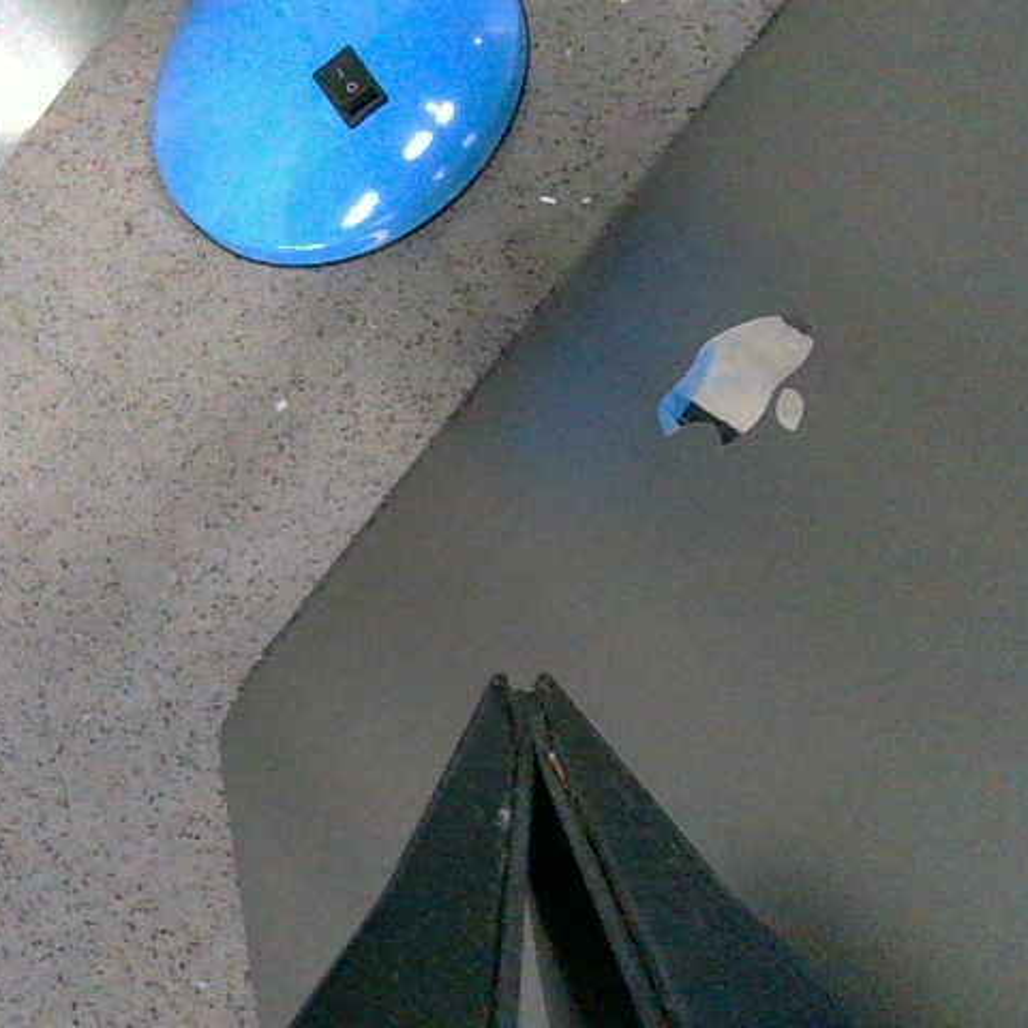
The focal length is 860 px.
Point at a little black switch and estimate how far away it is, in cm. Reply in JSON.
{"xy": [352, 88], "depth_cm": 26.1}
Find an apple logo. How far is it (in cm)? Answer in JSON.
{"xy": [733, 384], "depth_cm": 23.5}
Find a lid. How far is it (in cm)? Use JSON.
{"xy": [262, 140], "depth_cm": 28.2}
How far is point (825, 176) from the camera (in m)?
0.240
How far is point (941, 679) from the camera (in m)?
0.202
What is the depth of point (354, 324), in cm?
28.2
